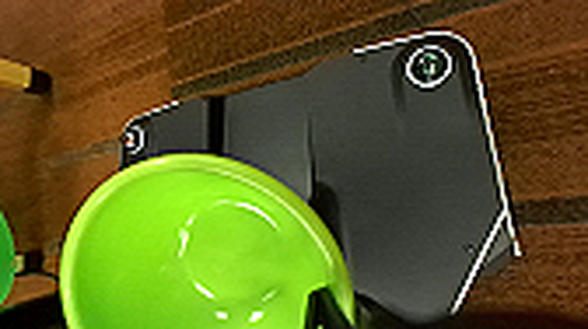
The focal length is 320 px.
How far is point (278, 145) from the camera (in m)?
0.52
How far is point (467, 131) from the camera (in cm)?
38.6
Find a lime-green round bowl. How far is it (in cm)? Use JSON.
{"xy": [201, 250], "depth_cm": 16.3}
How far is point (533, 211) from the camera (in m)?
0.57
